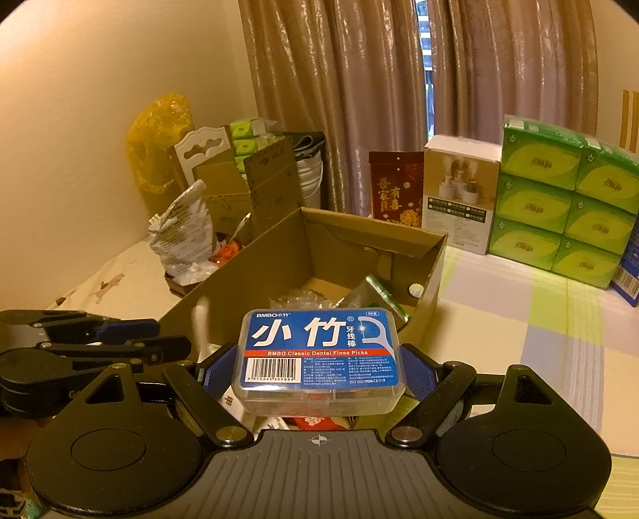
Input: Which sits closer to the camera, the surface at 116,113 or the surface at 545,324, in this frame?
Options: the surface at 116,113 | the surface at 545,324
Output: the surface at 545,324
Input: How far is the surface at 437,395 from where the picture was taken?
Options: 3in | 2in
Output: 3in
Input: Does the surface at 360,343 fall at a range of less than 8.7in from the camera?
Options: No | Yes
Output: Yes
